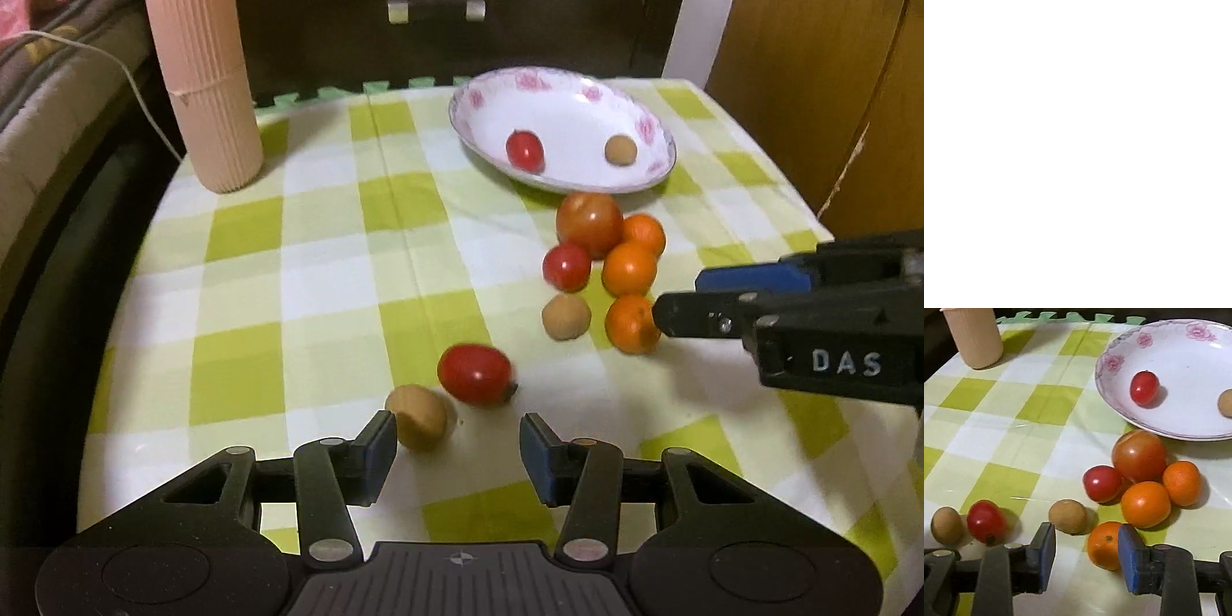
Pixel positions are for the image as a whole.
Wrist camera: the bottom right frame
Question: Hey, which is nearer the camera, the surface at (983,507) or the surface at (940,345)? Tell me briefly.
Answer: the surface at (983,507)

Question: I'd like the distance from the camera to the surface at (1203,552). Answer in m. Tell me briefly.
Answer: Close to 0.209 m.

Question: What's the 3D distance the surface at (1098,397) to the surface at (940,345)? Answer in m. Tell me briefly.
Answer: The distance is about 0.295 m.

Question: Distance of the surface at (1098,397) from camera < 0.17 m?
Answer: No

